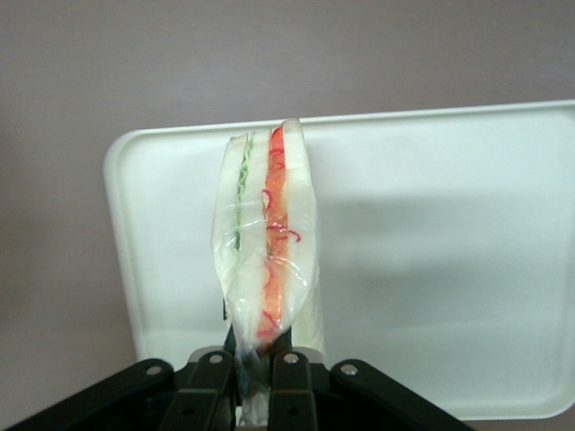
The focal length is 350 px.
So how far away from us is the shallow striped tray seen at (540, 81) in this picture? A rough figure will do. I can't see the shallow striped tray here.
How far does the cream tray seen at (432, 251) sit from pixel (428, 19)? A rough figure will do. 176 millimeters
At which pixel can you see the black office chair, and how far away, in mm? I don't see a black office chair.
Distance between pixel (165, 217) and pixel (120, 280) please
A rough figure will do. 73 millimeters
